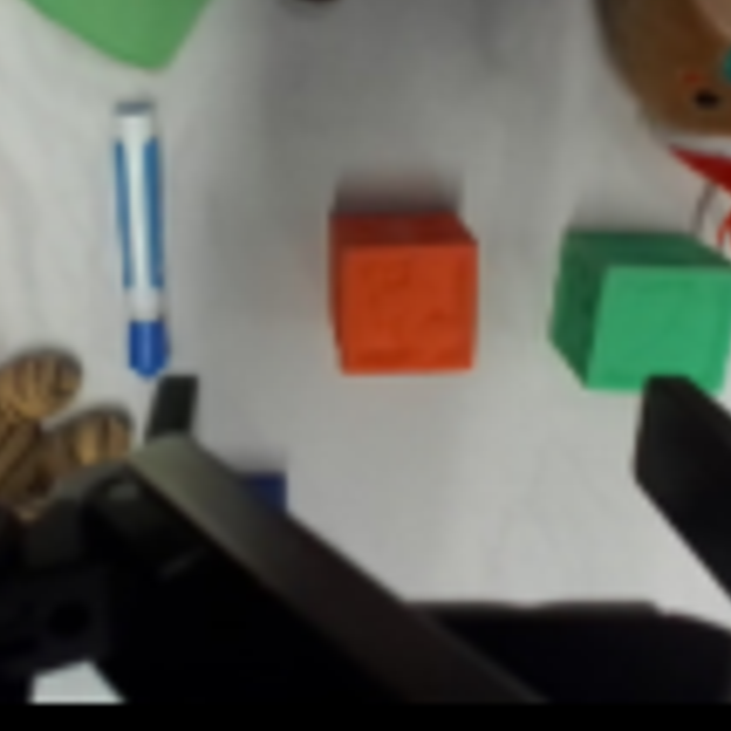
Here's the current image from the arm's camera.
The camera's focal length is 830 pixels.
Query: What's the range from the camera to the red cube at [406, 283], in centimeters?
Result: 34.4 cm
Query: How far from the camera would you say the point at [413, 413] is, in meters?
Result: 0.422 m
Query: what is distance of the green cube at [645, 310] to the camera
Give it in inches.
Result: 14.2 in
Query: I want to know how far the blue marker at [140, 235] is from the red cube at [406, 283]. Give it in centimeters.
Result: 11.9 cm
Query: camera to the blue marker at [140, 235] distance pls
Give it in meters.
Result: 0.353 m
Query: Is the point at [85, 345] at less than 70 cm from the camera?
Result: Yes
